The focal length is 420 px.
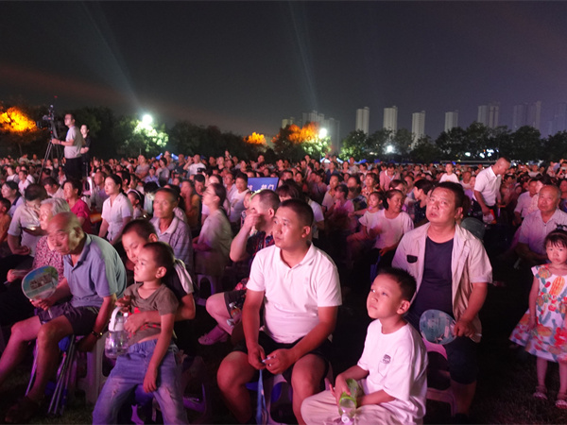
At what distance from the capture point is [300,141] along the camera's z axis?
72083 mm

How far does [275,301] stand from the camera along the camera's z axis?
9.40ft

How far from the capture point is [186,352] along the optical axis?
113 inches

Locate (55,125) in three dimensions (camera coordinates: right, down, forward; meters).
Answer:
(-5.36, -2.05, 9.70)

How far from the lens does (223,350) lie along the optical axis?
4.00m

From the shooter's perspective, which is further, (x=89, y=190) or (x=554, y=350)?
(x=89, y=190)

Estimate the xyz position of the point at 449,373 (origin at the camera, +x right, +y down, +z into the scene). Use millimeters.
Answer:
(1167, 1138, 3048)

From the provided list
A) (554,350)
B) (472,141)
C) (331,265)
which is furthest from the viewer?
(472,141)

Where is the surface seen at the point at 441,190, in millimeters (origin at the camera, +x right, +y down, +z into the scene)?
(1209, -170, 3307)

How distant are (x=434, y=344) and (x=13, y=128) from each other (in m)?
46.1

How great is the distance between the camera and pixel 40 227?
4.67m

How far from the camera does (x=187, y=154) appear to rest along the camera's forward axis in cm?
5176

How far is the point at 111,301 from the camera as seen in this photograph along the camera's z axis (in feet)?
9.96

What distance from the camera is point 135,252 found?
2984 millimetres

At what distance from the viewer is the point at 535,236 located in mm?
5128

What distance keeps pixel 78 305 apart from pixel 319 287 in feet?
5.92

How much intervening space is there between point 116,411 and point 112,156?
4893 cm

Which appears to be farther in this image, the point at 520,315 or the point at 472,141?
the point at 472,141

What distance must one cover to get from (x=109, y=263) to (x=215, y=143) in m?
55.7

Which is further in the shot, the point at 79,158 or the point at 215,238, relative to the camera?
the point at 79,158

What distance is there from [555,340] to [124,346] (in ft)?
10.4

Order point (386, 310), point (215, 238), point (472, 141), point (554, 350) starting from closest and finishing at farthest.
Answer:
point (386, 310)
point (554, 350)
point (215, 238)
point (472, 141)

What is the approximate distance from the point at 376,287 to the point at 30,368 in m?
3.00
